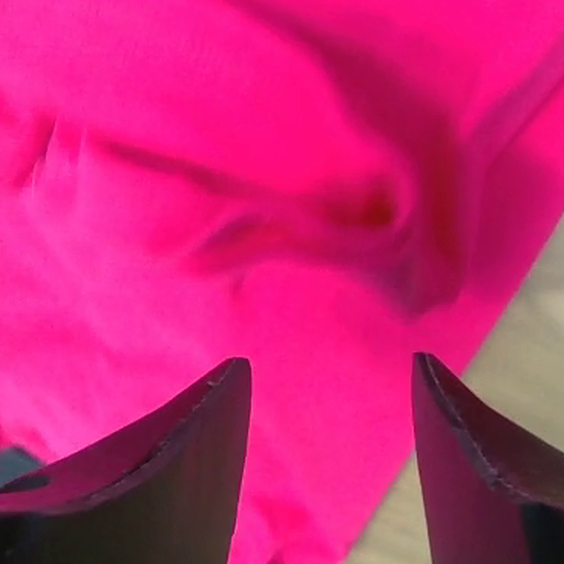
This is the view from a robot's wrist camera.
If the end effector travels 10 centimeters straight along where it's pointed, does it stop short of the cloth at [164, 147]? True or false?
False
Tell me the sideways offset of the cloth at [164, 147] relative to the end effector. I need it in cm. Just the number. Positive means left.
+5.0
